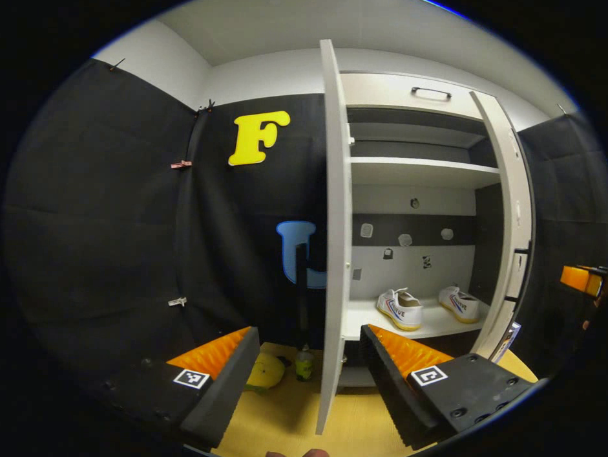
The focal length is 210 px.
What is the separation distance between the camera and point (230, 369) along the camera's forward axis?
0.078m

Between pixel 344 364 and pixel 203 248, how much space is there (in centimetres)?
80.9

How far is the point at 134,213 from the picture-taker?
1.980ft

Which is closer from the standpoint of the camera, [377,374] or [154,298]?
[377,374]

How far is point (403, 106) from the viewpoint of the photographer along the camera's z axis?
14.18 inches

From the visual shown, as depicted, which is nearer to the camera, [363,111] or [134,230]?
[363,111]

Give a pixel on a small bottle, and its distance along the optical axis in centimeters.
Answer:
(302,362), 57.5 centimeters

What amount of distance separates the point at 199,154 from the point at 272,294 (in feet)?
2.831

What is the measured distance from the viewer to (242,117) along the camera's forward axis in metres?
0.892

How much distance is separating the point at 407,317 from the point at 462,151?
0.692m

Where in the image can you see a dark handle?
(432, 94)

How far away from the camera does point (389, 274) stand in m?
0.654

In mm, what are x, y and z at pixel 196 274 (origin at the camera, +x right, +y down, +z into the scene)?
(-505, 241, 858)

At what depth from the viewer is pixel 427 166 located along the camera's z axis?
1.347 feet

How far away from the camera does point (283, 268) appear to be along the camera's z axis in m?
0.875

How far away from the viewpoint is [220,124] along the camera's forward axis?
0.904m

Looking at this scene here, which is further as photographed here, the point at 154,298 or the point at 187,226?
the point at 187,226

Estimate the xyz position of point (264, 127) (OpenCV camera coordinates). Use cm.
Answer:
(-19.0, -55.1, 87.8)

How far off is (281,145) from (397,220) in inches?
24.16

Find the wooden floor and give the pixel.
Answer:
(280, 424)
